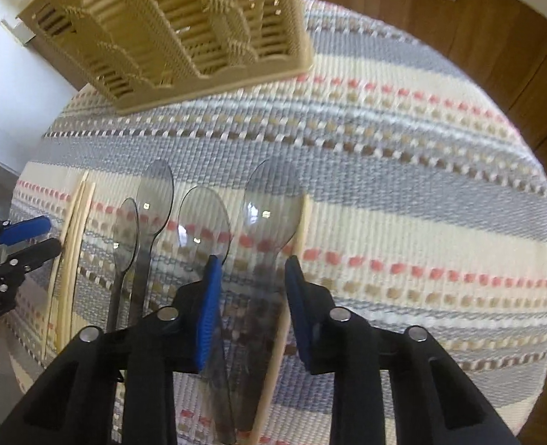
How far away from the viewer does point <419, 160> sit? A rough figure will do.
15 centimeters.
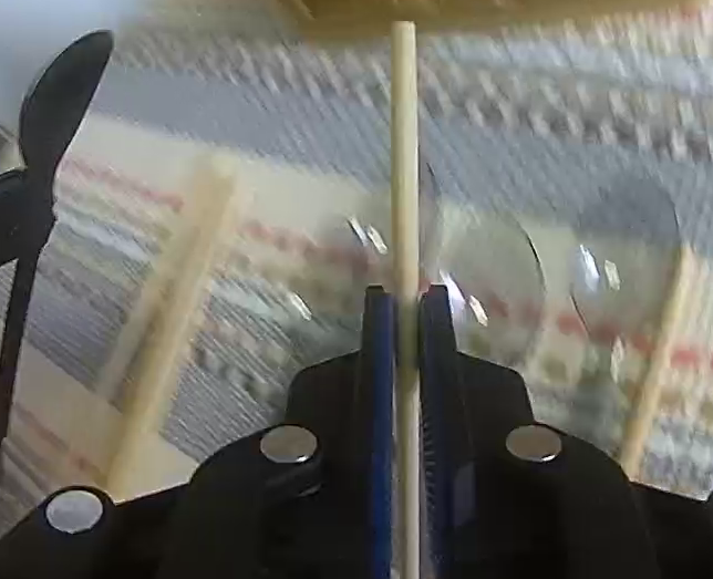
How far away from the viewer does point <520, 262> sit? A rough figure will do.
22 centimeters.
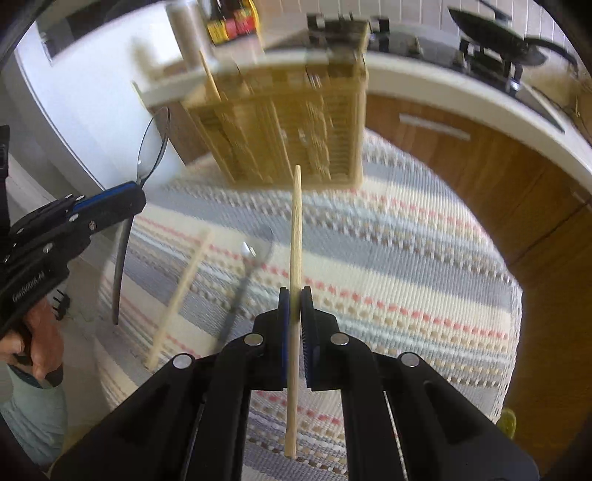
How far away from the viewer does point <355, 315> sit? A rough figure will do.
21 centimeters.
